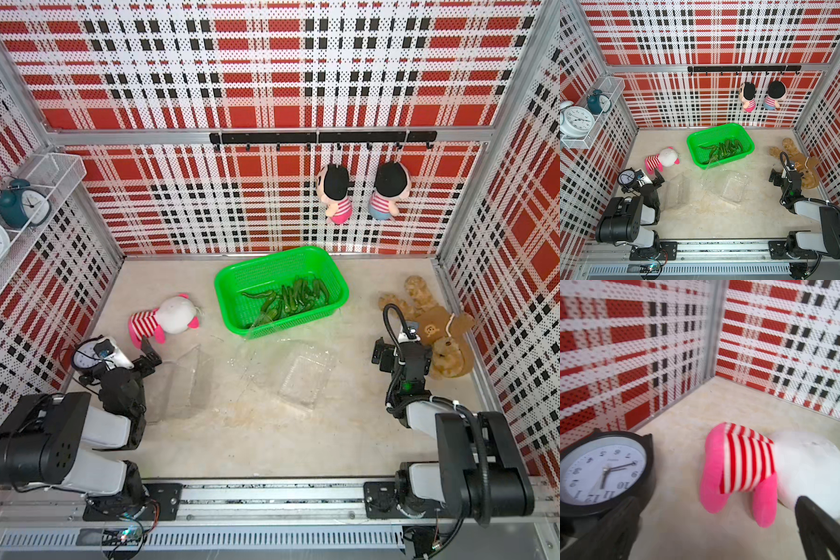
Going 10 cm along the direction the fingers point: short of the small black clock @ (598, 473) still? True or false?
false
What lateral correction lines the TCP up with the small black clock @ (598, 473), in cm? A rough figure will do. Number only. Count right as positive.
-13
